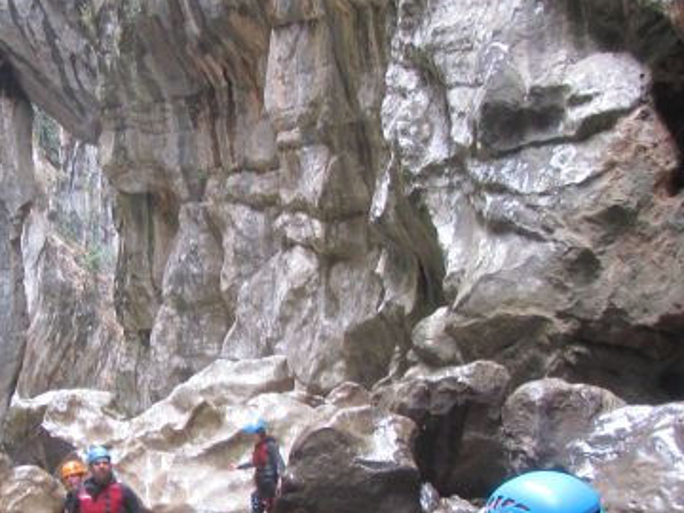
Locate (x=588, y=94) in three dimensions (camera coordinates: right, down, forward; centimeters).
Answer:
(245, -163, 1382)

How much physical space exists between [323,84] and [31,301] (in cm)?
2344

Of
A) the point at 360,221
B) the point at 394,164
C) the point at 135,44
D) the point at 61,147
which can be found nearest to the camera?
the point at 394,164

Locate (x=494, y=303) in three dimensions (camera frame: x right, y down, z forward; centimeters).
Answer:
(157, 49, 1399)

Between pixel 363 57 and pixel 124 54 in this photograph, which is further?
pixel 124 54

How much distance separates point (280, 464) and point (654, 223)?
4.24 m

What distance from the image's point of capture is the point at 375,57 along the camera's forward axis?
19375 mm

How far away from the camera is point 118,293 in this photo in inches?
1167

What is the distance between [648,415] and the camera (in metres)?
9.14

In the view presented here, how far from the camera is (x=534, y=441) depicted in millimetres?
11128

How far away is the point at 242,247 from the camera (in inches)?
944

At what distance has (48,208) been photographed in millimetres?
43961

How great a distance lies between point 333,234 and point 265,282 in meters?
2.16

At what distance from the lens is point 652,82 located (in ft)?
44.7

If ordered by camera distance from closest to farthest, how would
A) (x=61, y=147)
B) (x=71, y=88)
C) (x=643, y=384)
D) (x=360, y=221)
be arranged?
(x=643, y=384)
(x=360, y=221)
(x=71, y=88)
(x=61, y=147)

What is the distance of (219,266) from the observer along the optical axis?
25621 millimetres

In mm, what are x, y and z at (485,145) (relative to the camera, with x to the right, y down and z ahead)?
(1537, -1205, 14722)

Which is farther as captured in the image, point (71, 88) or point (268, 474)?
point (71, 88)

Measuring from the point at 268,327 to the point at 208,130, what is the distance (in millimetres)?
5125

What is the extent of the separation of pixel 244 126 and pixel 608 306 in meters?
12.5

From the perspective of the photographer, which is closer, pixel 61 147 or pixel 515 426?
pixel 515 426

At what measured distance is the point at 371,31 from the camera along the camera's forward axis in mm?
19272

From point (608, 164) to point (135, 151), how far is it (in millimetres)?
15272
